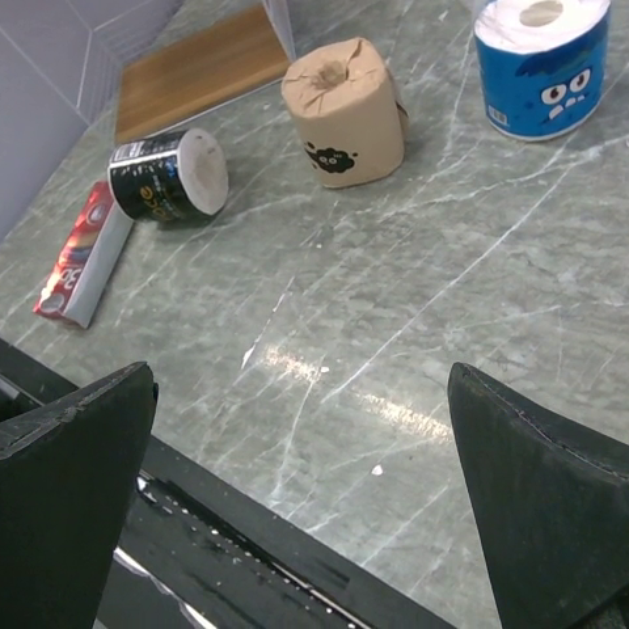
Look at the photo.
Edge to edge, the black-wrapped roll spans 13 cm.
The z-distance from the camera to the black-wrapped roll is 56 cm.
